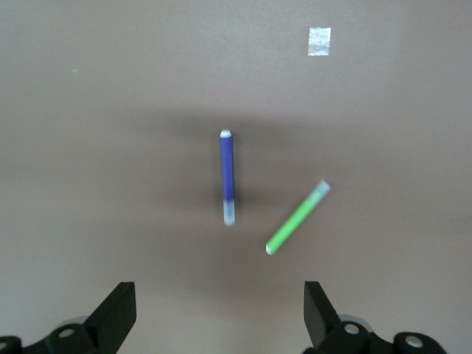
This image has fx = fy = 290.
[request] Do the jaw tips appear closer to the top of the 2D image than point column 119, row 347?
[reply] Yes
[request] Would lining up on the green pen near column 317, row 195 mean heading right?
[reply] Yes
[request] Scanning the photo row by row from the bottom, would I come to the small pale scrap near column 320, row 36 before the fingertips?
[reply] No
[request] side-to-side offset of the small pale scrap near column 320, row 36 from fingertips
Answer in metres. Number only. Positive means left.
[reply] -0.105
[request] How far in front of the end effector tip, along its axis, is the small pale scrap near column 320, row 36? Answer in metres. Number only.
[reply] 0.182
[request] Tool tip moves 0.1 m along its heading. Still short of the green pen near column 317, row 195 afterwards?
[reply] Yes
